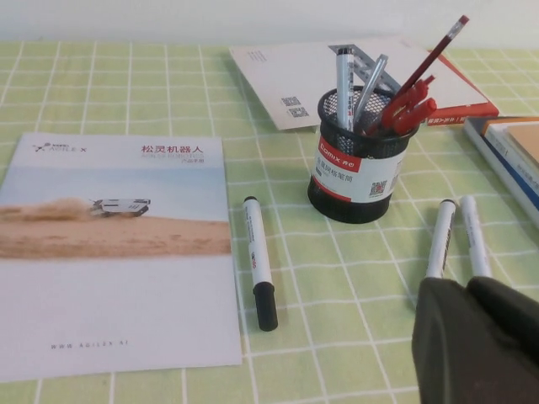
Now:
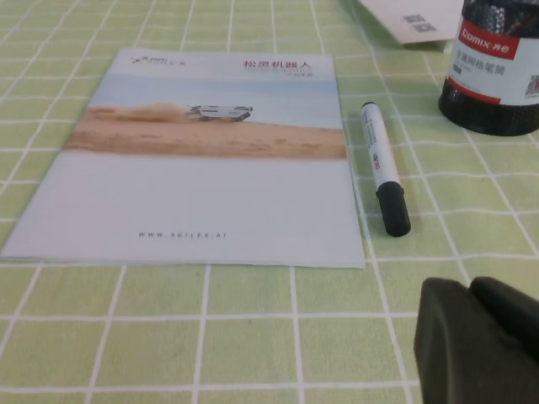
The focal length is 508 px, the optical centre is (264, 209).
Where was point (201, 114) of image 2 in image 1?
[103, 209]
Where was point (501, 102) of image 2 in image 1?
[352, 200]
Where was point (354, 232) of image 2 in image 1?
[234, 330]
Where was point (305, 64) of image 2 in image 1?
[197, 148]
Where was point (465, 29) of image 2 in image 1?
[322, 144]
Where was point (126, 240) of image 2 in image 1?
[40, 353]
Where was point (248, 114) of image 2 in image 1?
[147, 208]
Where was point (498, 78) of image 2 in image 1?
[348, 184]
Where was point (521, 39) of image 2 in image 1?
[362, 159]
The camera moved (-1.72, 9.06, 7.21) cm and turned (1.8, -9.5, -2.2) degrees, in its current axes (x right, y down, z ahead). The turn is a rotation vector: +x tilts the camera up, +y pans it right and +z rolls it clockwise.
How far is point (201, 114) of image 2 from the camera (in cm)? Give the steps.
Same point in image 1: (103, 209)
Lens distortion: small
Corrected for the turn = (103, 209) rotated by (-1.8, 9.5, 2.2) degrees = (192, 220)
Disparity in y = 220 − 114 = 106 px
Pixels from centre = 220 − 209 = 11 px
Depth = (focal length × move down − pixels from centre × move ahead) / disparity = (508 × 9.06 − 11 × 7.21) / 106 = (4602.48 − 79.31) / 106 = 4523.17 / 106 = 42.7 cm
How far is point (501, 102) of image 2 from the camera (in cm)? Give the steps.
Same point in image 1: (352, 200)
Lens distortion: small
Corrected for the turn = (352, 200) rotated by (-1.8, 9.5, 2.2) degrees = (442, 221)
Disparity in y = 221 − 102 = 119 px
Pixels from centre = 221 − 209 = 12 px
Depth = (focal length × move down − pixels from centre × move ahead) / disparity = (508 × 9.06 − 12 × 7.21) / 119 = (4602.48 − 86.52) / 119 = 4515.96 / 119 = 37.9 cm
